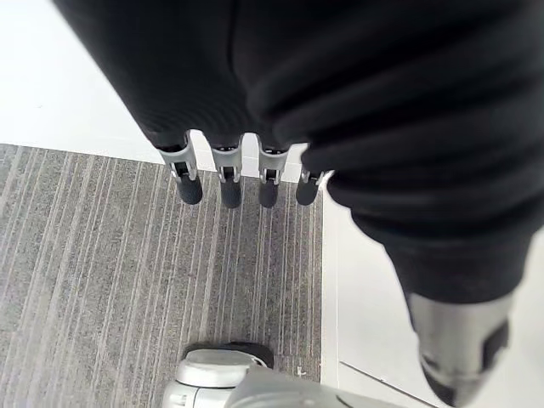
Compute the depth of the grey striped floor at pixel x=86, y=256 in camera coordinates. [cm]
Approximately 53.9 cm
